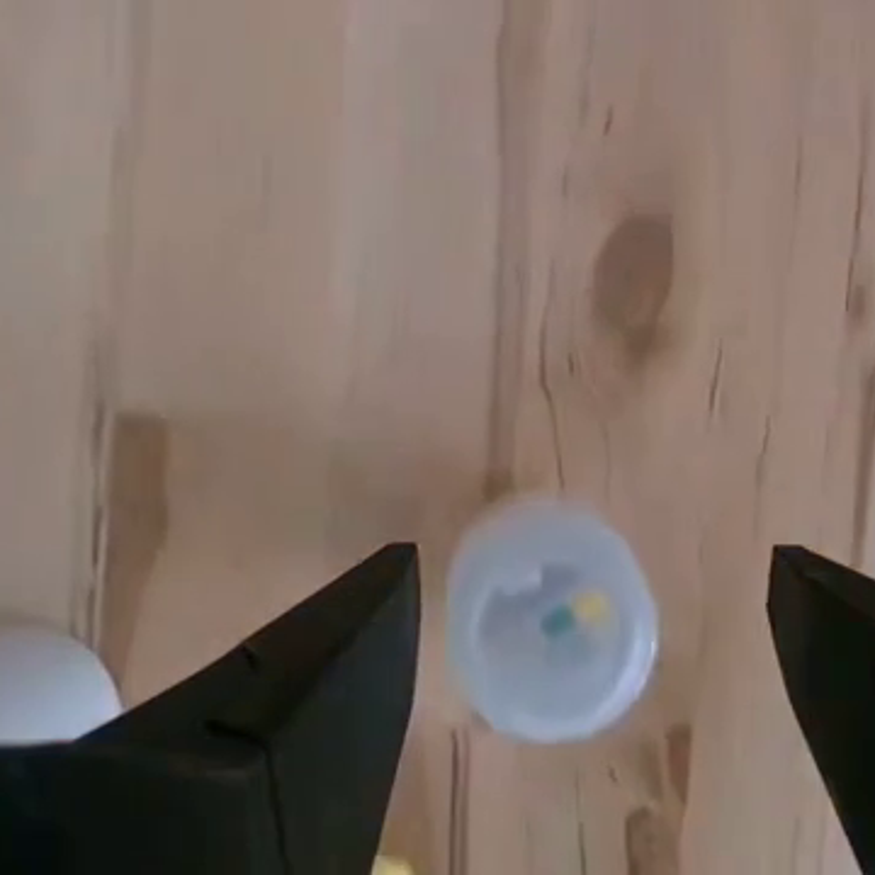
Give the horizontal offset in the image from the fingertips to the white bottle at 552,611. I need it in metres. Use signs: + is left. 0.007
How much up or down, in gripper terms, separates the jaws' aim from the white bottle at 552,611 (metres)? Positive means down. 0.005
